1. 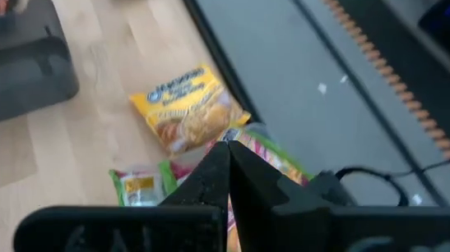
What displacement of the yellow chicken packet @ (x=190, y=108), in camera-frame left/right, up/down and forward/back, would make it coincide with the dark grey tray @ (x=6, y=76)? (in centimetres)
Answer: 27.6 cm left, 4.9 cm up, 1.5 cm forward
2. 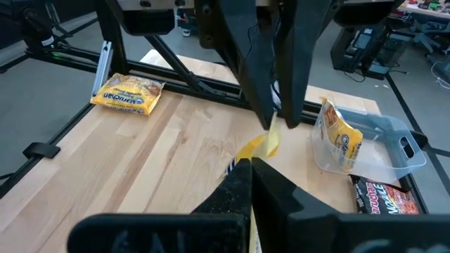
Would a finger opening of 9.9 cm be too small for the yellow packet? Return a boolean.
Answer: True
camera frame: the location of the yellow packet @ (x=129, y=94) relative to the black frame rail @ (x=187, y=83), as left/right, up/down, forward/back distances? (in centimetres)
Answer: 12.1 cm left, 4.1 cm down, 8.7 cm back
